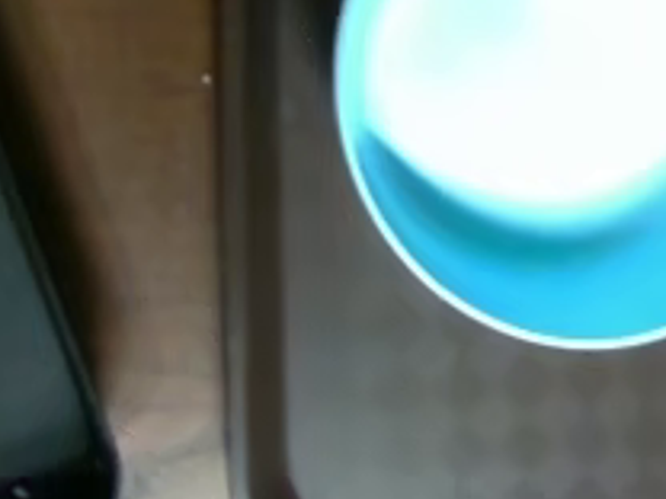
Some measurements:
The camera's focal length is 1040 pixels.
<question>Give me the range from the camera to the spot at (485, 33). Answer in mm. Digits only.</question>
<answer>265</answer>
<question>Give me the range from the camera to the spot at (488, 94). Answer in mm. Digits only.</question>
<answer>267</answer>
<question>Give me the range from the camera to the spot at (379, 340). Answer in mm. Digits only.</question>
<answer>272</answer>
